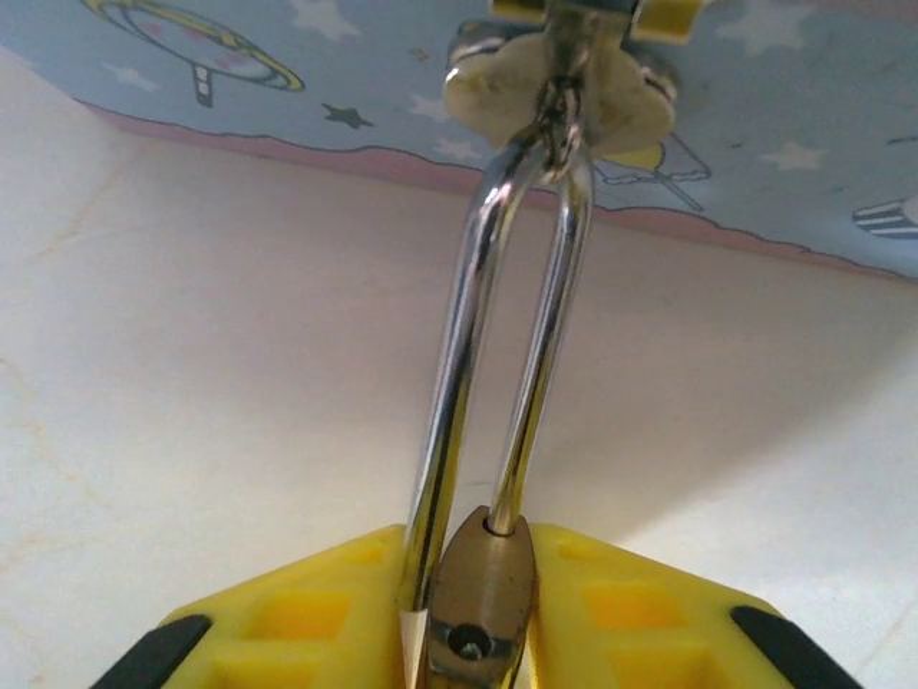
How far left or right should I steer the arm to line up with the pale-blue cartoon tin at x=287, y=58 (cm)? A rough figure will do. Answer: 2 centimetres left.
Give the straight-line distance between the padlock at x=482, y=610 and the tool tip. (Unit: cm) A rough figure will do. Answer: 2 centimetres.
